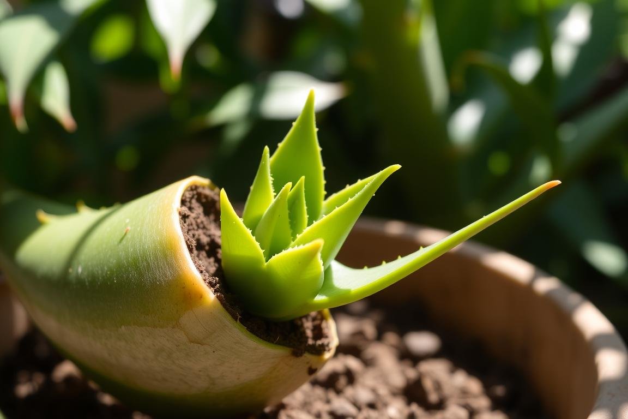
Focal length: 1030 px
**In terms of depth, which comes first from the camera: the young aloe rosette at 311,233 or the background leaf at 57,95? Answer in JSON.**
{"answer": "young aloe rosette"}

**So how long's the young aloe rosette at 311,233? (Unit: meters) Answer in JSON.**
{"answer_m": 0.131}

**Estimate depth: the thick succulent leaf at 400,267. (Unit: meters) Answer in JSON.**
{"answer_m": 0.371}

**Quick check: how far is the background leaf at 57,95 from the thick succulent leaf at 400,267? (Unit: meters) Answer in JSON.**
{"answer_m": 0.251}

